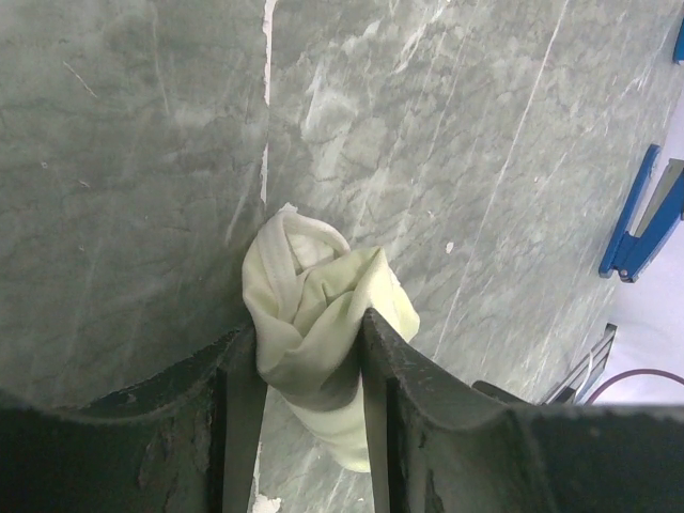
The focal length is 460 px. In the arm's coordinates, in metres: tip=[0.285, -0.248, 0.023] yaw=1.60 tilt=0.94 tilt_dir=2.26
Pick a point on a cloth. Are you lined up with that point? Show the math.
Cloth: at (314, 282)
Going straight down, the gripper lands at: (285, 301)
Error right in the image ≈ -0.002 m
Error up in the image ≈ 0.012 m
Image right, in the arm's axes = (cos(yaw), sin(yaw)) = (cos(1.60), sin(1.60)) = (-0.029, 1.000)
Image up, in the arm's axes = (-sin(yaw), cos(yaw)) = (-1.000, -0.029)
Move = error right · image right + error up · image up = -0.002 · (-0.029, 1.000) + 0.012 · (-1.000, -0.029) = (-0.012, -0.002) m
Target = tip + move = (0.285, -0.248) + (-0.012, -0.002) = (0.273, -0.250) m
Distance to move = √((-0.012)² + (-0.002)²) = 0.012 m
Lined up (within 0.02 m)? 0.012 < 0.02, so yes
